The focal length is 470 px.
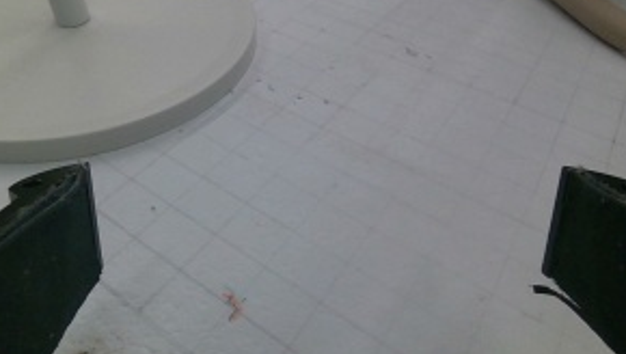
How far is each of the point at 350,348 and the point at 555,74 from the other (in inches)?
8.63

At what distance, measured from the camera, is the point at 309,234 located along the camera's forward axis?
18.4 cm

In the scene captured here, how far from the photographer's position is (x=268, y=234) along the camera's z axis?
0.182 metres

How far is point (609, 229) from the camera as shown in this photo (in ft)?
0.290

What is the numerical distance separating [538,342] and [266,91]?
165mm

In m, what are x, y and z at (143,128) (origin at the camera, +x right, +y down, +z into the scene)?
(-0.078, -0.022, 0.209)

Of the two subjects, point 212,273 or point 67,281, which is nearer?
point 67,281

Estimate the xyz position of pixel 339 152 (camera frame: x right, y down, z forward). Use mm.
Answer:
(12, -12, 220)

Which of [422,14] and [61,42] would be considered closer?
[61,42]

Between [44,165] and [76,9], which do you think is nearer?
[44,165]

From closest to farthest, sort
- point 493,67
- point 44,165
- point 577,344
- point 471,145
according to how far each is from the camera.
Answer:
point 577,344 < point 44,165 < point 471,145 < point 493,67

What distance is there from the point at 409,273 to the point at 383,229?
2.1 cm

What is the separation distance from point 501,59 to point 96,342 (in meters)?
0.267

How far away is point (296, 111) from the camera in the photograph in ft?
0.783

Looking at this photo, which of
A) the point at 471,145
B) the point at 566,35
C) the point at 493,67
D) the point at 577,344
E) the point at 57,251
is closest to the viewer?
the point at 57,251

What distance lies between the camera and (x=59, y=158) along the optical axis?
0.648 feet

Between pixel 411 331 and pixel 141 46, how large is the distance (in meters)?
0.197

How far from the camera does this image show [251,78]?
10.08 inches

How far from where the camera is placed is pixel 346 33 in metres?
0.300

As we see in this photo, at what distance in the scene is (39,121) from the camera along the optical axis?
0.656ft

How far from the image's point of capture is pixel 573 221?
98 millimetres

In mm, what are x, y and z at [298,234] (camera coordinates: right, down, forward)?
(-6, 22, 184)

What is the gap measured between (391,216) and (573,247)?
0.099 meters
